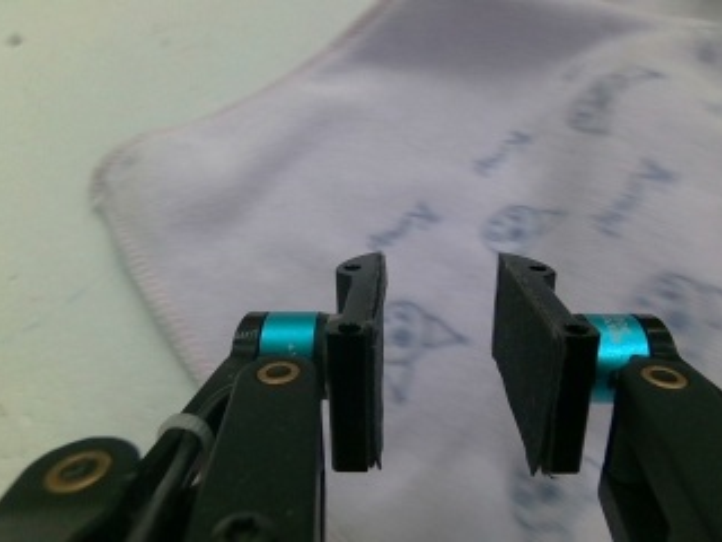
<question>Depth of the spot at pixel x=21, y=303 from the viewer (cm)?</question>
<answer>About 15.1 cm</answer>
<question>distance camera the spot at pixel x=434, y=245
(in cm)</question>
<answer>About 16.7 cm</answer>
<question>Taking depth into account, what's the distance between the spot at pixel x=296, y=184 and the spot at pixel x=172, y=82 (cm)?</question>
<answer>About 6.9 cm</answer>
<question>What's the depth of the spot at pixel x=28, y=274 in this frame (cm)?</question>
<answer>About 15.5 cm</answer>
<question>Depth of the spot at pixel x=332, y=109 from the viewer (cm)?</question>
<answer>About 19.0 cm</answer>
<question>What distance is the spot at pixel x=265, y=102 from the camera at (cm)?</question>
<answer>About 19.2 cm</answer>
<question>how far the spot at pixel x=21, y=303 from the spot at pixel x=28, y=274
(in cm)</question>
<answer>About 1.0 cm</answer>
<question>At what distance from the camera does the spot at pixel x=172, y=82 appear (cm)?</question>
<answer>About 19.5 cm</answer>
